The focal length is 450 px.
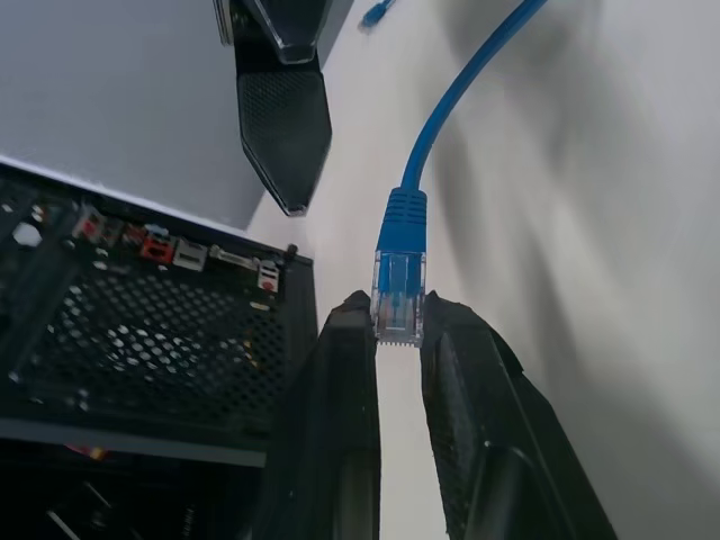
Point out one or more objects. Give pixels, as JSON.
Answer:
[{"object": "blue ethernet cable", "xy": [402, 295]}]

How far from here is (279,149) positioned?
0.349 ft

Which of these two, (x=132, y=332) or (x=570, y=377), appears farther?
(x=132, y=332)

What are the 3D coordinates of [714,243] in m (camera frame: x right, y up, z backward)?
(0.081, 0.007, -0.099)

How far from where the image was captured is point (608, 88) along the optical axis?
138mm

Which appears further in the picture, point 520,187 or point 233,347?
point 233,347

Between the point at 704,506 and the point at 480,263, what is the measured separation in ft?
0.317

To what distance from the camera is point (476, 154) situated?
0.188m

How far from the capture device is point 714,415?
9.1 centimetres

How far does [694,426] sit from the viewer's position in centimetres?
9.4

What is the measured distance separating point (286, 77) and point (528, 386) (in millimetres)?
88

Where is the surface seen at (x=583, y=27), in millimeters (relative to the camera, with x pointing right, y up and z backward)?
(78, 86, -153)

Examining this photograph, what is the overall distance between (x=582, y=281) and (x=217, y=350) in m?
0.198

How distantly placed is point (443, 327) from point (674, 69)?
106mm

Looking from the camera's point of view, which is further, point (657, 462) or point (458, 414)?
point (657, 462)

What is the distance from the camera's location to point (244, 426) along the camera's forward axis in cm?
22.7

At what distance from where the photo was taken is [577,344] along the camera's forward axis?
4.85 inches

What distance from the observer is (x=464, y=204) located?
18.6cm
